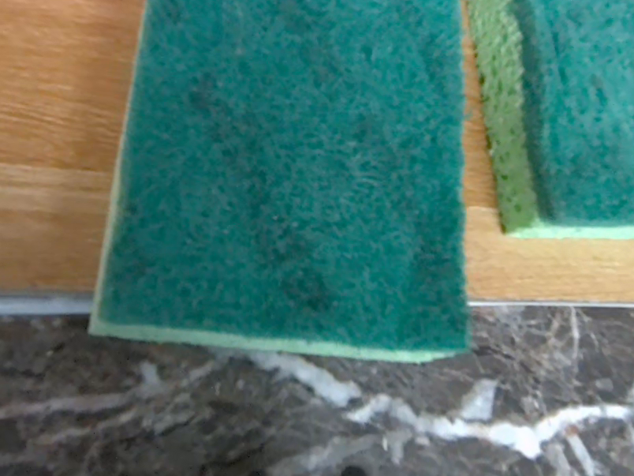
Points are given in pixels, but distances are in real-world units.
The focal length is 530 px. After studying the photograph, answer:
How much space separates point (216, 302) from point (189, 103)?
34 millimetres

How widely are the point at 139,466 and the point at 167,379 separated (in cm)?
1.6

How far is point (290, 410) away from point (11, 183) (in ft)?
0.24

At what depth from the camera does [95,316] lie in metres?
0.08

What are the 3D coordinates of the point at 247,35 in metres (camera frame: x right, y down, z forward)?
(-0.014, -0.037, 0.101)

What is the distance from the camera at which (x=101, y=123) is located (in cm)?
10.8

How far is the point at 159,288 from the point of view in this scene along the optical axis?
86mm

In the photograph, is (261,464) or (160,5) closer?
(160,5)

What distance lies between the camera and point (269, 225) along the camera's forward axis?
0.311 ft

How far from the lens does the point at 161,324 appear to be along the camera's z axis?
85 mm

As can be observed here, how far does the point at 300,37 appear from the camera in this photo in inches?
4.16

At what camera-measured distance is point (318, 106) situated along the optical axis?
104mm

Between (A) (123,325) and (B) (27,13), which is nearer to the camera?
(A) (123,325)

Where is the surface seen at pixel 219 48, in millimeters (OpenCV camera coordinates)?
(-19, -34, 98)

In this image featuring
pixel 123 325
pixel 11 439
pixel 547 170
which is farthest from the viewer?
pixel 547 170

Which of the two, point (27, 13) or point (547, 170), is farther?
point (547, 170)

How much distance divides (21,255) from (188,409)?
0.04 meters

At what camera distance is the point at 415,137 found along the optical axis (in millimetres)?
111

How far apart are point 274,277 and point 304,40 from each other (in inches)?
1.81

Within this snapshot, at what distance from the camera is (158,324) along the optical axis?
8.4 cm

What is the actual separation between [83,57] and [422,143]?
0.07 metres

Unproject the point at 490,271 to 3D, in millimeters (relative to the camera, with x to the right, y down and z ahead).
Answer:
(44, 8, 137)

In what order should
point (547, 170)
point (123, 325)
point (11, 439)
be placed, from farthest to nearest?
point (547, 170) → point (11, 439) → point (123, 325)
